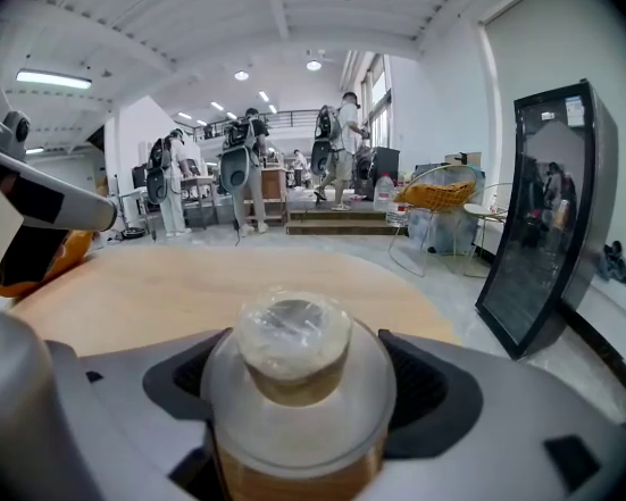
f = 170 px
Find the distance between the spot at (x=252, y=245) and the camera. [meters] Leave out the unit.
1.61
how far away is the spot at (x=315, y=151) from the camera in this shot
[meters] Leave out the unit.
1.92
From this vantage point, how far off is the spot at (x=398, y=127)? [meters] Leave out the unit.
2.63
